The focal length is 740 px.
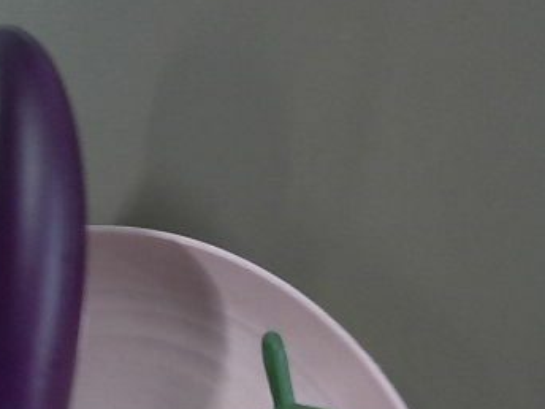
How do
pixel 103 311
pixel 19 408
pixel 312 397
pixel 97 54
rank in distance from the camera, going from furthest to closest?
pixel 97 54, pixel 103 311, pixel 312 397, pixel 19 408

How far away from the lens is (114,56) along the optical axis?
1.018 feet

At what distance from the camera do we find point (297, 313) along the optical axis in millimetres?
232

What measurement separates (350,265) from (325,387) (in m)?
0.05

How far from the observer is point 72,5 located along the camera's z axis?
0.32 meters

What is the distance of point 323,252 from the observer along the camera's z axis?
26.9cm

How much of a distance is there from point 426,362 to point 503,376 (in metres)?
0.03

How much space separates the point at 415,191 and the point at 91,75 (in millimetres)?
142

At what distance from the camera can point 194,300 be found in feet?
0.81

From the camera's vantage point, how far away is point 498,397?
0.800 feet

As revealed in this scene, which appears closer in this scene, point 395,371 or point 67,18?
point 395,371

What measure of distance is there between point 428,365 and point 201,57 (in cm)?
15.2

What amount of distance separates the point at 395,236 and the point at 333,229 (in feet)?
0.07

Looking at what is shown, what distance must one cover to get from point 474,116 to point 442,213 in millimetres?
41

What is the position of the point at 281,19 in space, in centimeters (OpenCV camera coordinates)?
(0.4, -7.6, 30.8)

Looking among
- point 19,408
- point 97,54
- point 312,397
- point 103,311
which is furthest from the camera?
point 97,54

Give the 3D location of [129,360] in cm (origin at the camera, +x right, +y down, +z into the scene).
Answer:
(-5.0, 5.4, 25.3)

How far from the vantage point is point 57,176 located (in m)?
0.21

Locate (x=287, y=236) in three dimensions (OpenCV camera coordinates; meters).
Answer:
(0.006, 0.012, 0.273)

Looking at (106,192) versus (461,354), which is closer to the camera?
(461,354)

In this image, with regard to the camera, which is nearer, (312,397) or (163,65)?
(312,397)

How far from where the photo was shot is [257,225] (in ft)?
0.91

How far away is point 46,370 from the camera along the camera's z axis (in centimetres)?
20.1
